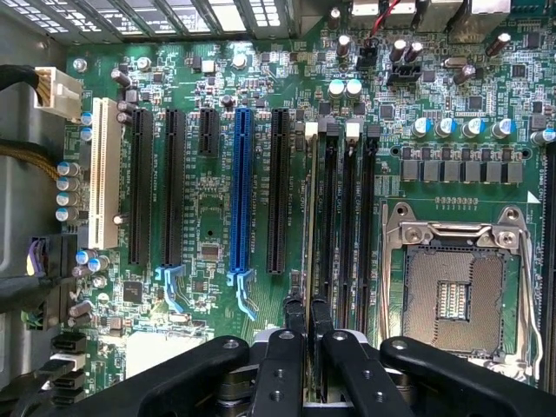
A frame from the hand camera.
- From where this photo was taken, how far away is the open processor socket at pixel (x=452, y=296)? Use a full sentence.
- The estimated depth of the open processor socket at pixel (x=452, y=296) from the camera is 18.1 cm.
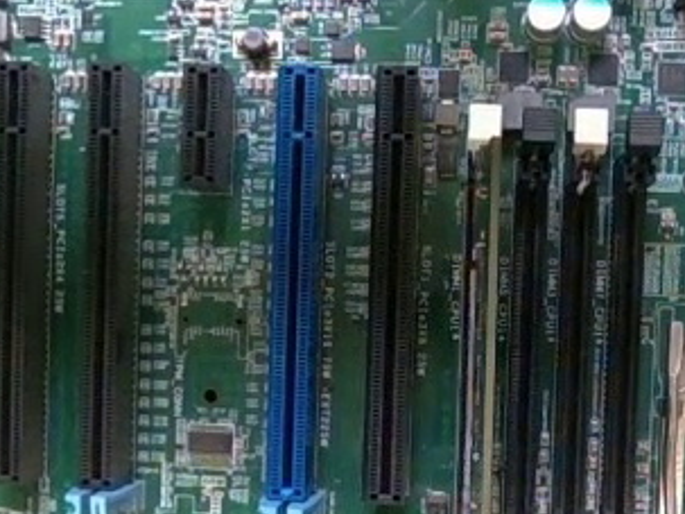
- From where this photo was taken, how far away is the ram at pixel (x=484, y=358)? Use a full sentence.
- The estimated depth of the ram at pixel (x=484, y=358) from the camera is 18.1 cm.
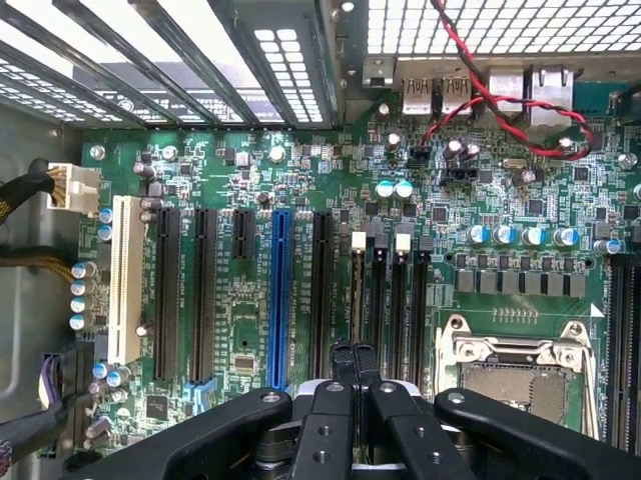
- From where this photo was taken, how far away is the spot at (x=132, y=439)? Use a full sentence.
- The estimated depth of the spot at (x=132, y=439) from the camera is 21.3 cm.
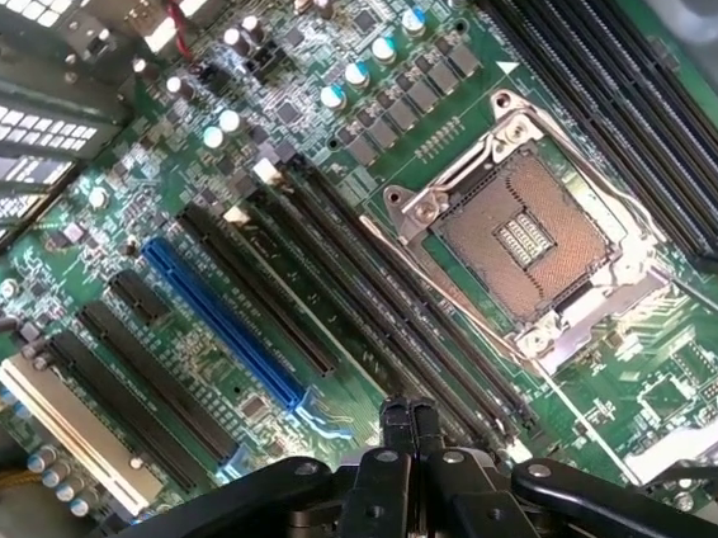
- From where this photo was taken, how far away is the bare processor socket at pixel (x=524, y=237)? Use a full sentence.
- The estimated depth of the bare processor socket at pixel (x=524, y=237) from the camera is 20.0 cm.
